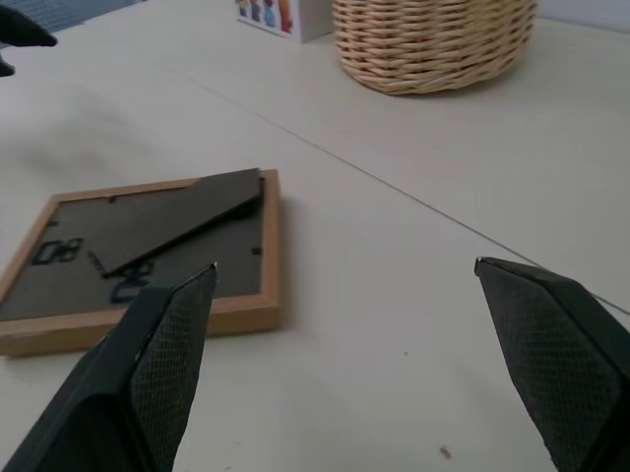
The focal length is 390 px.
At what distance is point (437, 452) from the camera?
154mm

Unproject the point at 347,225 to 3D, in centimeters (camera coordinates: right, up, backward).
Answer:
(2.5, 0.6, -25.3)

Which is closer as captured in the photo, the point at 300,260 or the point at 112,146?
the point at 300,260

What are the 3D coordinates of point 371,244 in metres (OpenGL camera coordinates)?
(0.038, -0.006, -0.240)

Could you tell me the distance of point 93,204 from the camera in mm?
260

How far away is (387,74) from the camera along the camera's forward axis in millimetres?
339

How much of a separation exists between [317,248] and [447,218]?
8.5 cm

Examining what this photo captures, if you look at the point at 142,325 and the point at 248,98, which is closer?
the point at 142,325

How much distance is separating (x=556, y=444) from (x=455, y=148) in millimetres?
258

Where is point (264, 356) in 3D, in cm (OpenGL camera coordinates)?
(-2.3, -6.1, -19.3)

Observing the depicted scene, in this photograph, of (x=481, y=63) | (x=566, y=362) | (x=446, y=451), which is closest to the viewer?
(x=566, y=362)

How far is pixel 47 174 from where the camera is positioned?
13.15 inches

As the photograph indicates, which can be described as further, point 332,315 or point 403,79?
point 403,79

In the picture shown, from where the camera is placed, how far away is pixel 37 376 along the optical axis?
0.195 m

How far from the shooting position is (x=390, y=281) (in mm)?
219

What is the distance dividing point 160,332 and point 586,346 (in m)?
0.071

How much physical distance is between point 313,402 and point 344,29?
321 mm

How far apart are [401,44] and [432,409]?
0.914 ft

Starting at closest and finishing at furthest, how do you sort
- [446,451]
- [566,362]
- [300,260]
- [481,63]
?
[566,362]
[446,451]
[300,260]
[481,63]

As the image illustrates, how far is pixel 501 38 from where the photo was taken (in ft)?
1.038

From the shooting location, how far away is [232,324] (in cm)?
19.1

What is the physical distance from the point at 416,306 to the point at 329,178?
12.3 centimetres

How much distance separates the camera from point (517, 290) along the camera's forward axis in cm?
8.4
